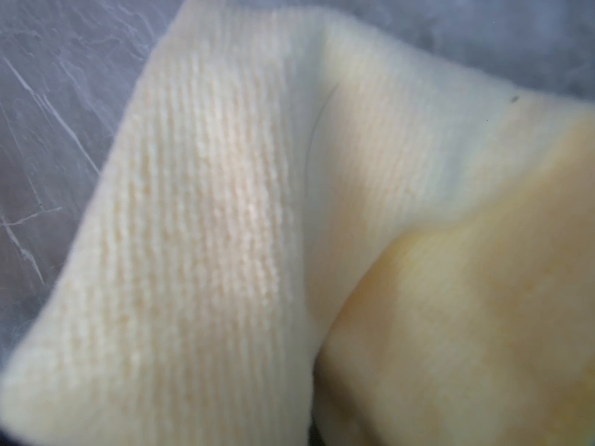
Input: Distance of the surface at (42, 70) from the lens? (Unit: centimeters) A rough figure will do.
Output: 13 cm
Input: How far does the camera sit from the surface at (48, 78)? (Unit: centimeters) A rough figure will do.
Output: 13 cm
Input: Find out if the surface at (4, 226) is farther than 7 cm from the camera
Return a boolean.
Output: true
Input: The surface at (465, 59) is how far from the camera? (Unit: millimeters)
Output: 77 mm
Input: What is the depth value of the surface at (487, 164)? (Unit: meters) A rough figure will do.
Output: 0.07 m
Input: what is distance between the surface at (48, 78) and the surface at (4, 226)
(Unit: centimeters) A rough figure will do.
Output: 12 cm
